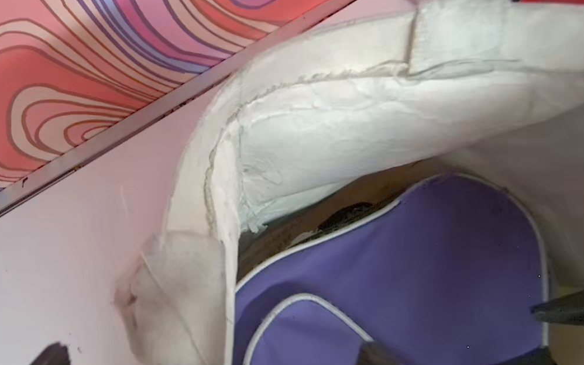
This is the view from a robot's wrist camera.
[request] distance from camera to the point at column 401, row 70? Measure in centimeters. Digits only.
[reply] 18
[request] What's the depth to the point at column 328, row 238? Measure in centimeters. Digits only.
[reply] 30
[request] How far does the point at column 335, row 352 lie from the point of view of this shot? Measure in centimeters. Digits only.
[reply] 27
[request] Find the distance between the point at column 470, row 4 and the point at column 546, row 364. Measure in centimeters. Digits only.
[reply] 23
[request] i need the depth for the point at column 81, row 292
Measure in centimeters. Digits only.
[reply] 38
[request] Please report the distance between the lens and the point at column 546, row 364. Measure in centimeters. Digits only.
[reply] 30
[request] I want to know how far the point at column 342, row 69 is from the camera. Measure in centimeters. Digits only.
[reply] 17
